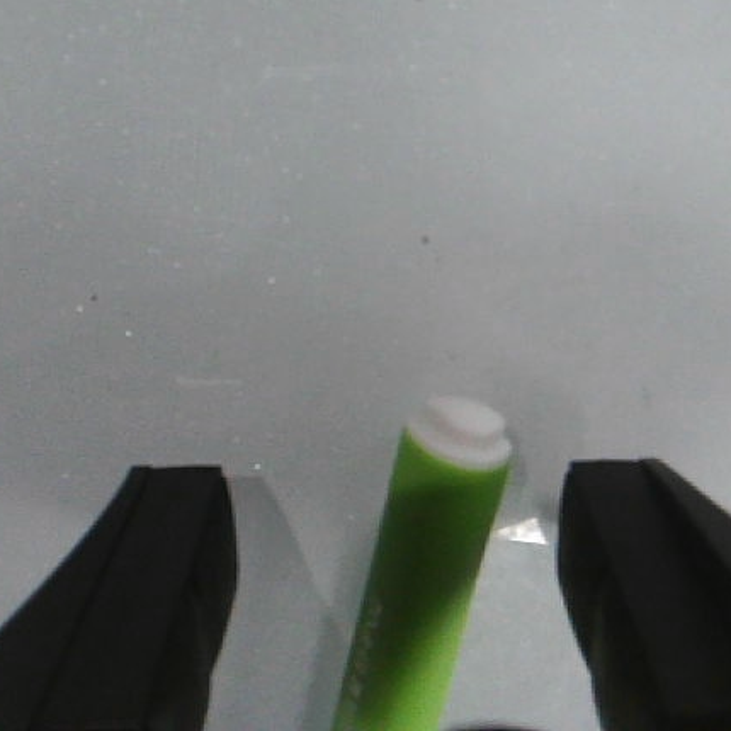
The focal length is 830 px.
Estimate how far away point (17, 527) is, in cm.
13.0
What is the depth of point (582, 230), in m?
0.120
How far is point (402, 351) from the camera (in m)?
0.124
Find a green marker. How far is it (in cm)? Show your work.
Pixel: (427, 595)
Opposite edges: (372, 558), (477, 582)
Apparent size = √((477 - 372)² + (582 - 558)²) = 108 px
Real size ≈ 1.5 cm
Distance from the camera = focal length × real size / apparent size = 830 × 1.5 / 108 = 11.5 cm
